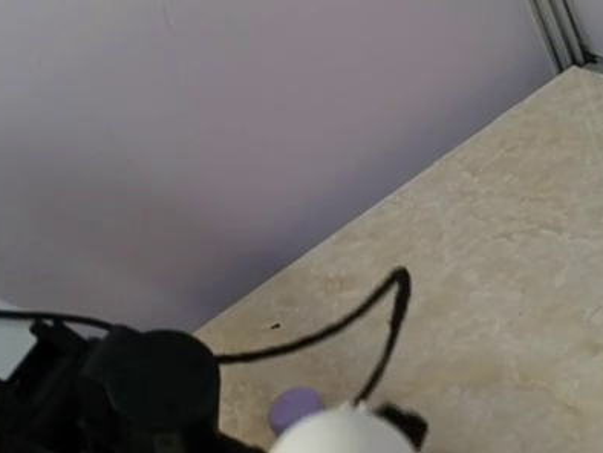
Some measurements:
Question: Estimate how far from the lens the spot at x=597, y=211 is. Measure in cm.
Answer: 68.3 cm

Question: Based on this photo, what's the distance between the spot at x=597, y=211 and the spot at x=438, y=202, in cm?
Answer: 19.0 cm

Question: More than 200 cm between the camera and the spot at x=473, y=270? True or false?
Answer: false

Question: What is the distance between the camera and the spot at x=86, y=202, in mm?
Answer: 825 mm

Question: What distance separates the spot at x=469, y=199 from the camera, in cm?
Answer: 80.5 cm

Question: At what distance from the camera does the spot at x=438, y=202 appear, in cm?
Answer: 82.7 cm

